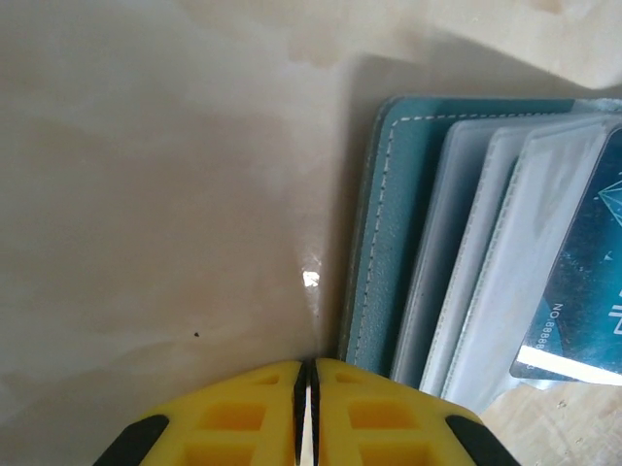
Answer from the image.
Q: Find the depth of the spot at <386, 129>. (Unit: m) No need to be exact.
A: 0.07
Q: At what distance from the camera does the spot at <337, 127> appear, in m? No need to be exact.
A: 0.07
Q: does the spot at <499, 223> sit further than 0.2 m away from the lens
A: Nope.
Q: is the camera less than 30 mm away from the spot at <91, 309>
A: Nope.
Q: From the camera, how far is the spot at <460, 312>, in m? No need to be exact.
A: 0.09
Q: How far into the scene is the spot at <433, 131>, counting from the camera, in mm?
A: 70
